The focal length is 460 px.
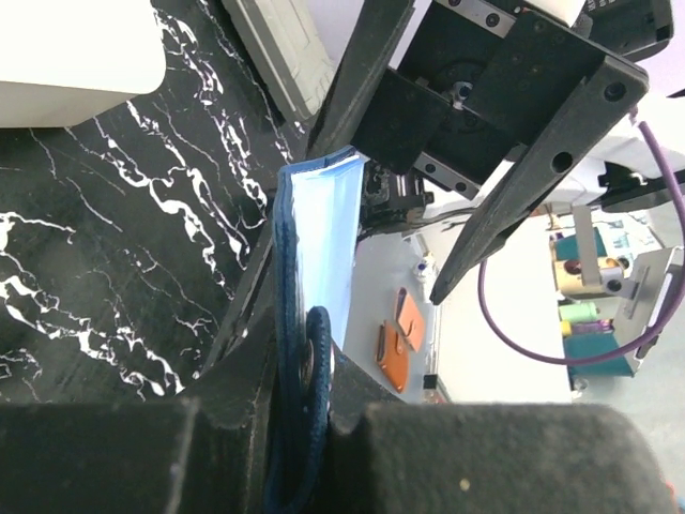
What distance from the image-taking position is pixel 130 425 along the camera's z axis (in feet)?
0.102

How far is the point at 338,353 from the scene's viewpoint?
0.327 ft

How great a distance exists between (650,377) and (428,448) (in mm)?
2998

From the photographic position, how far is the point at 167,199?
15.01 inches

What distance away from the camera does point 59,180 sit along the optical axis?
293 millimetres

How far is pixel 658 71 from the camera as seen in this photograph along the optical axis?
70.5 centimetres

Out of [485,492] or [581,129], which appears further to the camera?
[581,129]

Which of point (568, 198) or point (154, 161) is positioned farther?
point (568, 198)

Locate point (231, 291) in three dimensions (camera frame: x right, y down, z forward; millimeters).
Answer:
(-107, 33, 438)

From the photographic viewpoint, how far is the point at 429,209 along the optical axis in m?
0.550

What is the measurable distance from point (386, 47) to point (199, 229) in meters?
0.266

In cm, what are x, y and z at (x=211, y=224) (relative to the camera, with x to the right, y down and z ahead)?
(-12.4, -3.1, 42.7)

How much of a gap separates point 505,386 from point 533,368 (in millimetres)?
175

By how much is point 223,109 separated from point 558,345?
257.4cm

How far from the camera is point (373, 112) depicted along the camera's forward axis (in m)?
0.237

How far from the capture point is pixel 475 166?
0.827 ft

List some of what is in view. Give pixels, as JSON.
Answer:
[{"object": "card holder", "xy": [320, 242]}]

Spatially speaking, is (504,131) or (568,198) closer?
(504,131)
